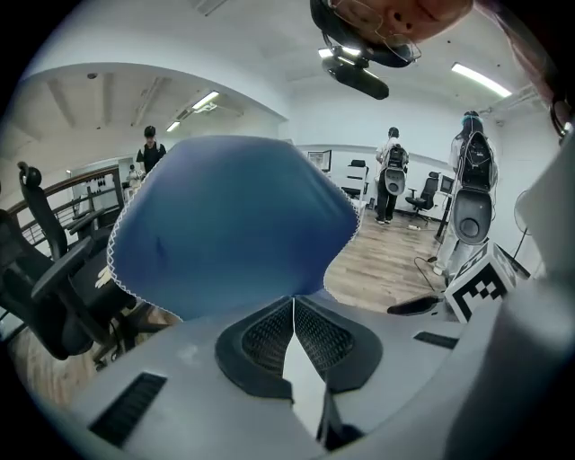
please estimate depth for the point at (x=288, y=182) 25.2 centimetres
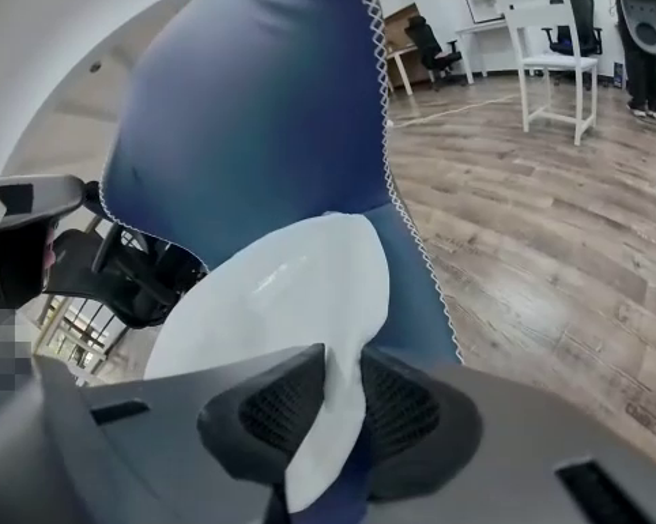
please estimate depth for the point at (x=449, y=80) 205.8 centimetres
